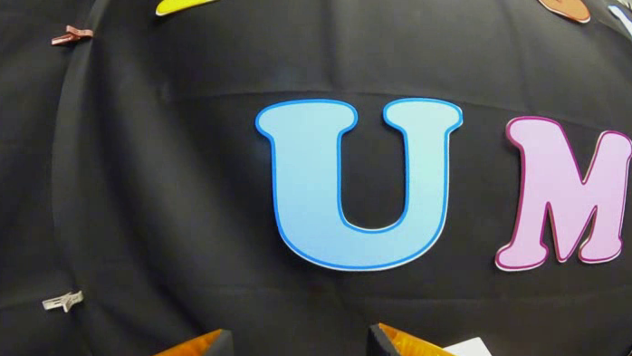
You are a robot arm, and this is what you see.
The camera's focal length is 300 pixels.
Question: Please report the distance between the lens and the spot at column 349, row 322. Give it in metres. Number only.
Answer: 0.441

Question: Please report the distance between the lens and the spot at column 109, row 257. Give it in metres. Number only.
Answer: 0.500

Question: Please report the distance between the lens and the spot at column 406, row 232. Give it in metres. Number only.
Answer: 0.425

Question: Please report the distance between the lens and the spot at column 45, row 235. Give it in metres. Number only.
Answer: 0.423

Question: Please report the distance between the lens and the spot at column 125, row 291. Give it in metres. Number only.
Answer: 0.499

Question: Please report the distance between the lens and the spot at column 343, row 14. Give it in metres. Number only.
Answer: 0.434

